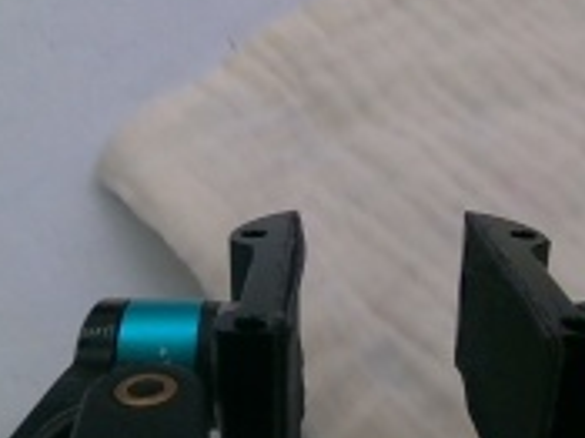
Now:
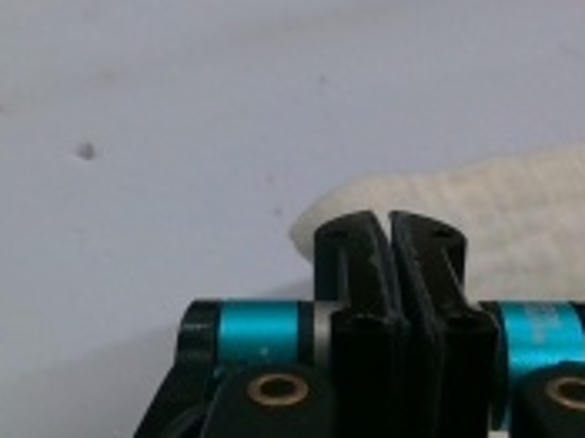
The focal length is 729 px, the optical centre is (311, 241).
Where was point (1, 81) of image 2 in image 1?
out of view
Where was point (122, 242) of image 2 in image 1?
out of view
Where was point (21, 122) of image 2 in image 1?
out of view
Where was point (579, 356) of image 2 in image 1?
on the gripper
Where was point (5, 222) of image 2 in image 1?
out of view
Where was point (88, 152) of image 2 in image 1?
out of view
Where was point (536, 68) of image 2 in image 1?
out of view
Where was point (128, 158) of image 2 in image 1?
out of view
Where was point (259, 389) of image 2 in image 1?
on the gripper
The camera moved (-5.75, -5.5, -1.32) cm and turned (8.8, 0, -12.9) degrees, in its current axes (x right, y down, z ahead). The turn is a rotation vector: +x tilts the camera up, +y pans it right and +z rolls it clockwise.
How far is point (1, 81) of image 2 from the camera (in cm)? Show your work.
Match in image 1: out of view, so can't triangulate
Depth: about 22.6 cm
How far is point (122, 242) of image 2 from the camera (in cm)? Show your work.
Match in image 1: out of view, so can't triangulate
Depth: about 19.7 cm
